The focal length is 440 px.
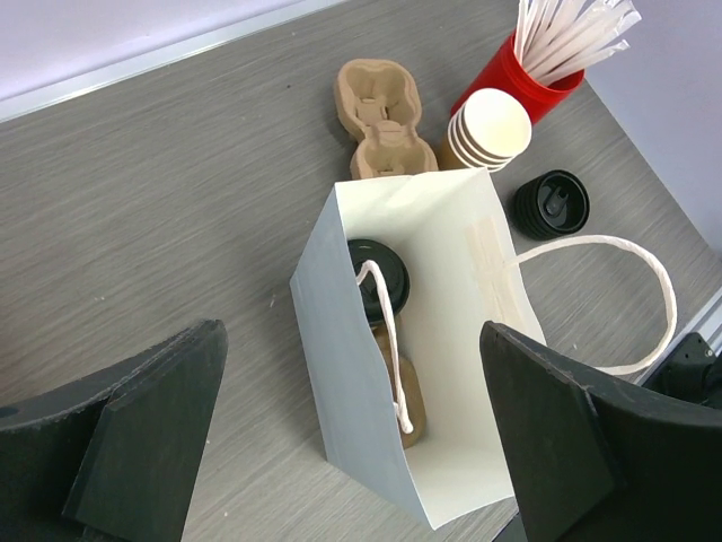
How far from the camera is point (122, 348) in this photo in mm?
458

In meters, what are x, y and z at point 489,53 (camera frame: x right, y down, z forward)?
(0.207, -0.358, 0.717)

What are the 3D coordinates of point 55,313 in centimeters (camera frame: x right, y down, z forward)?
(-31.3, 4.1, 44.9)

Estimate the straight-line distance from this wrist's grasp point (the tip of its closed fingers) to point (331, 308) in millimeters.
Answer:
196

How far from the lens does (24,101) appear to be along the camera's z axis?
49.6 cm

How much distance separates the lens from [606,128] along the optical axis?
0.752m

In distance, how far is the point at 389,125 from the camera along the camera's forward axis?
54.6 centimetres

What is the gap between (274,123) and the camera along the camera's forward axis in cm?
57.4

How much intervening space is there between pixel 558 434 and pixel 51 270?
0.518 m

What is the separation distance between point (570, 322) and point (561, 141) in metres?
0.297

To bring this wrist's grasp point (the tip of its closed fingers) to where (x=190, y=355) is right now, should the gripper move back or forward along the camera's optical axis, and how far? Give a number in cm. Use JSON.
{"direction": "back", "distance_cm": 3.3}

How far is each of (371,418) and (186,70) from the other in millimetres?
498

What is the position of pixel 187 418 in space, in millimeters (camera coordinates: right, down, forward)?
(-45, 38, 115)

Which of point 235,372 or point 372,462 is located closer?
point 372,462

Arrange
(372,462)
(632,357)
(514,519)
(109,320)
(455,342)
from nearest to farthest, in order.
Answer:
(372,462)
(455,342)
(109,320)
(514,519)
(632,357)

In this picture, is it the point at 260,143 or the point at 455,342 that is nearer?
the point at 455,342

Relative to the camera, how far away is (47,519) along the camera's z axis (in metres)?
0.067

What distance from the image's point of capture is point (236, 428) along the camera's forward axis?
0.469m

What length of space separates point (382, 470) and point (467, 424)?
13.3cm

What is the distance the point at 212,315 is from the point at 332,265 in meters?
0.235

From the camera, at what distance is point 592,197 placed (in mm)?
700

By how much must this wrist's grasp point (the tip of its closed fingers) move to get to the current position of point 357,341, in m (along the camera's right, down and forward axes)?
(0.000, 0.027, 0.143)

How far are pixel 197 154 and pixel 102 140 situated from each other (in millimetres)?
106

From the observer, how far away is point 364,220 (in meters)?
0.379

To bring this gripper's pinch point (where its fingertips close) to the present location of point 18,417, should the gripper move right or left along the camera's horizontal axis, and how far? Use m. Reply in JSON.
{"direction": "left", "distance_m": 0.050}

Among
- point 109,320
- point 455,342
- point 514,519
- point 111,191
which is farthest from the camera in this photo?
point 514,519
